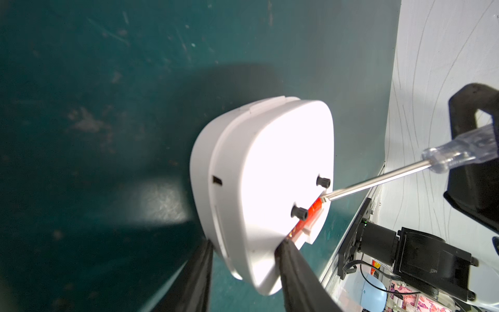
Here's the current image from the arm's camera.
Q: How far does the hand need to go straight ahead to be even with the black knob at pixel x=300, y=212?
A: 0.6cm.
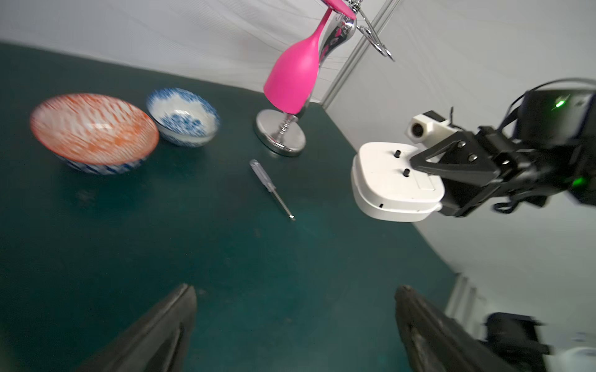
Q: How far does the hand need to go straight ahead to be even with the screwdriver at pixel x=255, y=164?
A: 33.8cm.
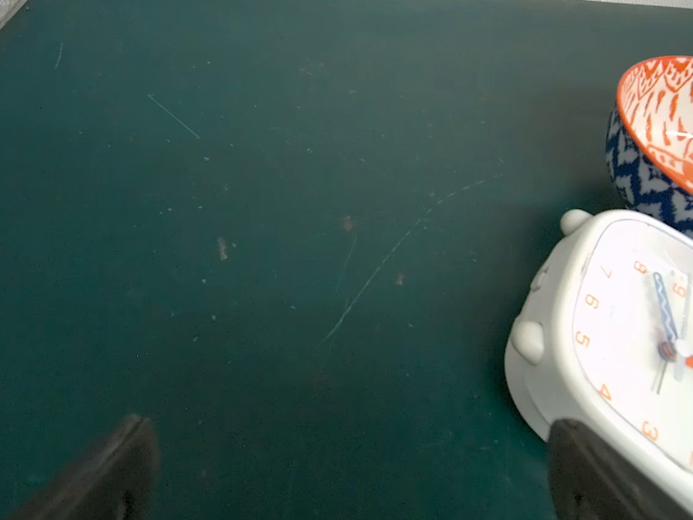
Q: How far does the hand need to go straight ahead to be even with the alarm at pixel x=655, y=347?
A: 4.9cm.
